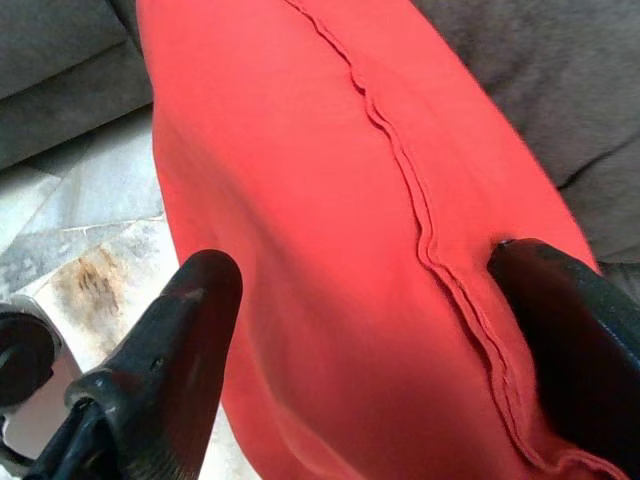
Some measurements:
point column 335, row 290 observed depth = 8.5 centimetres.
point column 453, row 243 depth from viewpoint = 8.5 centimetres.
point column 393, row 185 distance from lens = 8.7 centimetres.
